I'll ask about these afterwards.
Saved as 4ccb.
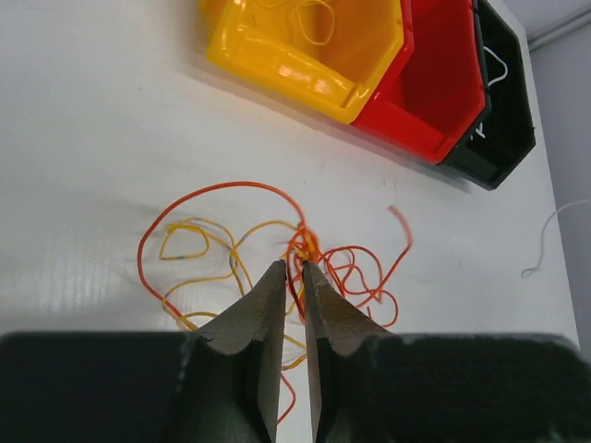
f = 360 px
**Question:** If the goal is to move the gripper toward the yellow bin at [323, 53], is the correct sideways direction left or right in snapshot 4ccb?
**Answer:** right

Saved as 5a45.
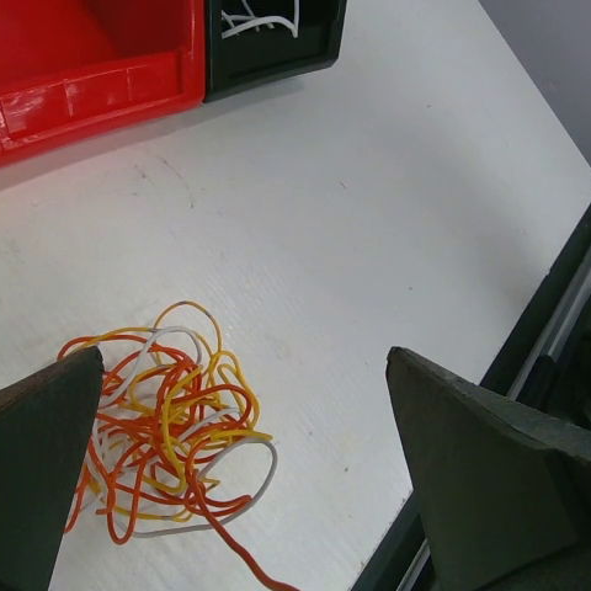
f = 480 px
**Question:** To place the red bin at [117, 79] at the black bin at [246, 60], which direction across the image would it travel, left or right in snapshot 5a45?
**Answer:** right

